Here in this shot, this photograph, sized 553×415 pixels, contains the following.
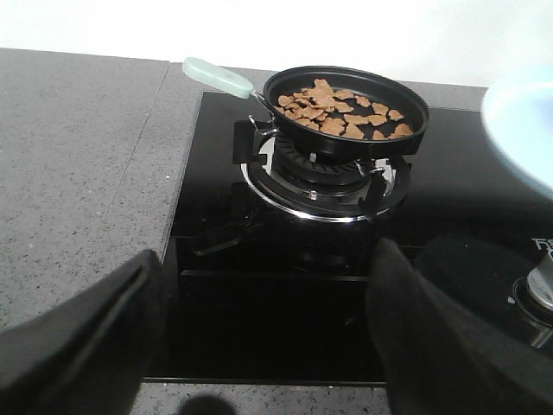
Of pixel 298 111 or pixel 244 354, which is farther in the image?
pixel 298 111

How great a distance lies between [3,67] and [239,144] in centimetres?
41.1

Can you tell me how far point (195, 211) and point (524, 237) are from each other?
31.5 centimetres

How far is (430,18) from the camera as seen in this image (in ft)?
2.122

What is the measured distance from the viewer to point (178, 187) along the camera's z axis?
1.412 feet

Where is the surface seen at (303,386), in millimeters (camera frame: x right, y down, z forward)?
(17, 130, 280)

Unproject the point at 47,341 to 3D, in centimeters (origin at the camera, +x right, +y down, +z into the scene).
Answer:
(-3.7, 2.5, 6.9)

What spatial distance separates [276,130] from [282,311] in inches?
6.94

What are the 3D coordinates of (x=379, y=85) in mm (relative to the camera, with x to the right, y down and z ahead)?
(114, -114, 471)

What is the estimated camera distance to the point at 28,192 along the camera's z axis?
0.403m

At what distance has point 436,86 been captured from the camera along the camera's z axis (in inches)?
27.15

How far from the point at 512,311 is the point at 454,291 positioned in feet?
0.149

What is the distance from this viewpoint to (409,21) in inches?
25.50

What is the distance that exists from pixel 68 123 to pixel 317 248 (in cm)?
33.6

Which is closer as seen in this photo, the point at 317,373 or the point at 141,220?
the point at 317,373

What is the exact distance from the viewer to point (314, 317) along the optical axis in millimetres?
319

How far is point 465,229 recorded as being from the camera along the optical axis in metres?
0.413

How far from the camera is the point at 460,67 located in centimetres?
69.9

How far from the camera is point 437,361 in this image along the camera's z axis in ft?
0.275

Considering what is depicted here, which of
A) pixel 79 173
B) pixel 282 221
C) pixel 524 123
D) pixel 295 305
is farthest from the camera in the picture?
pixel 79 173

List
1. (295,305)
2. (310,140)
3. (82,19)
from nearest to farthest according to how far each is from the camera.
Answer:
(295,305)
(310,140)
(82,19)

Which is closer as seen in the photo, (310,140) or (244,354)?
(244,354)

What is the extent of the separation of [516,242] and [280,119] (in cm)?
25.1
